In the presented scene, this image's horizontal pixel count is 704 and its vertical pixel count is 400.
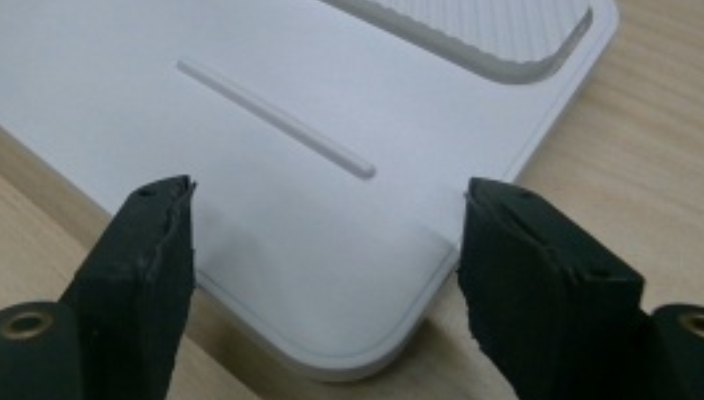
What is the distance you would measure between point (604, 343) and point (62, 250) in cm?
10.7

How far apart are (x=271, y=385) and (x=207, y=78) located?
0.233 ft

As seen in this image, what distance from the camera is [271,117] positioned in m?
0.13

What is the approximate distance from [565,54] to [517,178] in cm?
3.7

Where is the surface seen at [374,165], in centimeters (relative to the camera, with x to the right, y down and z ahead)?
(0.4, -0.7, 12.2)

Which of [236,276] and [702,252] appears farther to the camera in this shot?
[702,252]

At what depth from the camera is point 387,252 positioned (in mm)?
113

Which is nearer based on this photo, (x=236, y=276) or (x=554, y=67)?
(x=236, y=276)

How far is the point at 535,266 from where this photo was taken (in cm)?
7.5

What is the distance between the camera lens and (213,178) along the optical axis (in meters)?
0.11

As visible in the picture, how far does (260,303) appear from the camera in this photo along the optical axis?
0.350ft

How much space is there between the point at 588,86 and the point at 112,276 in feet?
0.45

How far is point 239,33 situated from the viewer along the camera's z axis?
0.14 m

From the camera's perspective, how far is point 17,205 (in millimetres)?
127

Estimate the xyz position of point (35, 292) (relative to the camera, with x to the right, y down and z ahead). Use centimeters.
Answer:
(-6.7, 2.0, 11.6)

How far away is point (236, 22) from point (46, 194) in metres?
0.06

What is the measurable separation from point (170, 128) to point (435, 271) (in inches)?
2.57

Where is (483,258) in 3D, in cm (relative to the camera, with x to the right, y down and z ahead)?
(1.9, 0.8, 8.7)

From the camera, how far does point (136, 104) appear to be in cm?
12.9

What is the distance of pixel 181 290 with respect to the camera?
0.08m
